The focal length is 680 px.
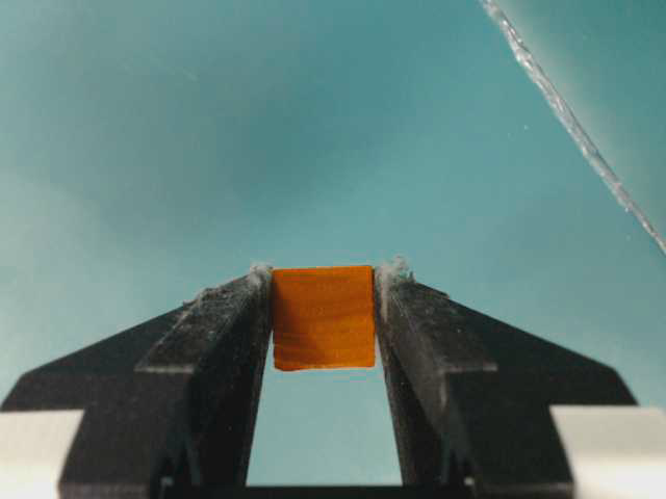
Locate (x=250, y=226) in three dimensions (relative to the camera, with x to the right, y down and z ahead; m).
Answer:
(-0.033, -0.014, 0.284)

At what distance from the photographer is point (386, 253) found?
0.283m

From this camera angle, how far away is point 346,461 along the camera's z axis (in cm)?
27.8

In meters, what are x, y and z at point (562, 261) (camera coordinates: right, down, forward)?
(0.097, 0.001, 0.281)

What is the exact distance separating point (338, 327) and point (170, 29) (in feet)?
0.612

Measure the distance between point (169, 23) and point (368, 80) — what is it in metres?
0.088

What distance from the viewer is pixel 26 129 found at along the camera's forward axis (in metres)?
0.286

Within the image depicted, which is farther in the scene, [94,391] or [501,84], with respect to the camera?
[501,84]

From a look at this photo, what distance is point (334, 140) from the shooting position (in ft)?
0.935

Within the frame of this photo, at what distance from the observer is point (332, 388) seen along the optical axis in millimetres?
279

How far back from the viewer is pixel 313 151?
0.285 meters

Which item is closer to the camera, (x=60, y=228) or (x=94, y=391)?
(x=94, y=391)

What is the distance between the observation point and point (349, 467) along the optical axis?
0.278m

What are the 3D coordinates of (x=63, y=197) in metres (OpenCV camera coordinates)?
(-0.112, -0.026, 0.285)

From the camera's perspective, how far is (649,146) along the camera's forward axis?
0.920 ft

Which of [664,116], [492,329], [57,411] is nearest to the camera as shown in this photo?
[57,411]

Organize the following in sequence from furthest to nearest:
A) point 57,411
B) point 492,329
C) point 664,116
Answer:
point 664,116 > point 492,329 > point 57,411

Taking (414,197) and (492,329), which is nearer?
(492,329)

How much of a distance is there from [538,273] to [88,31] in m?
0.215

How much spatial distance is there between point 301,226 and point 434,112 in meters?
0.074

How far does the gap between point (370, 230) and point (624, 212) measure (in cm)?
10.6

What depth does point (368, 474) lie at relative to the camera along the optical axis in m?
0.278

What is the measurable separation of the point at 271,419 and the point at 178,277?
0.071 metres
